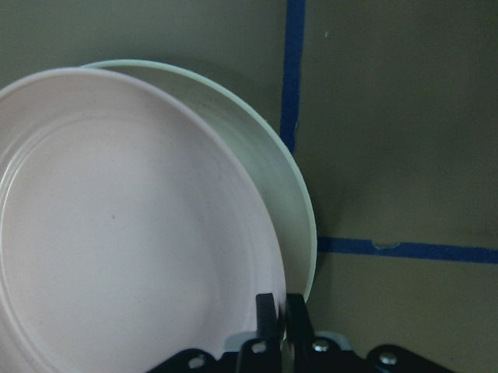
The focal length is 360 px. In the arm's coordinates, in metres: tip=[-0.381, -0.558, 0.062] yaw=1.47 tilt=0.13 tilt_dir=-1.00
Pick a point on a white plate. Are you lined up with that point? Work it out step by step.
White plate: at (138, 242)
Going straight down, the gripper lands at: (281, 275)
Offset right in the image ≈ -0.074 m
Offset up in the image ≈ 0.025 m
Image right, in the arm's axes = (cos(yaw), sin(yaw)) = (cos(1.47), sin(1.47)) = (0.101, 0.995)
Image up, in the arm's axes = (-sin(yaw), cos(yaw)) = (-0.995, 0.101)
Move = offset right × image right + offset up × image up = -0.074 × (0.101, 0.995) + 0.025 × (-0.995, 0.101) = (-0.032, -0.071) m
New position = tip + move = (-0.381, -0.558) + (-0.032, -0.071) = (-0.413, -0.629) m
Distance to move = √((-0.032)² + (-0.071)²) = 0.078 m
Lined up (within 0.02 m)? 0.078 ≥ 0.02, so no
